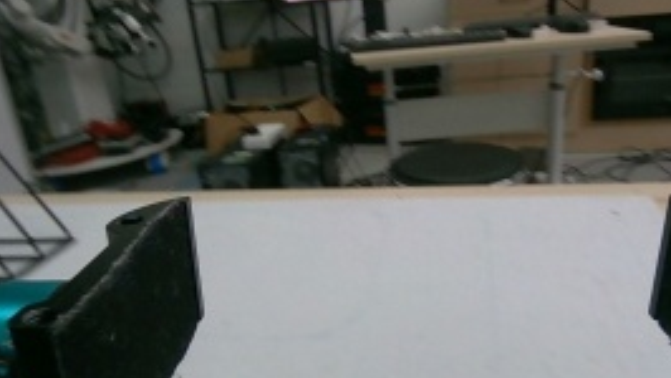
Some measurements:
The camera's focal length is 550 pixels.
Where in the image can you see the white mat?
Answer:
(427, 318)
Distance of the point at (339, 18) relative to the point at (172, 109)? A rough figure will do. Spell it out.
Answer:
Forty-seven inches
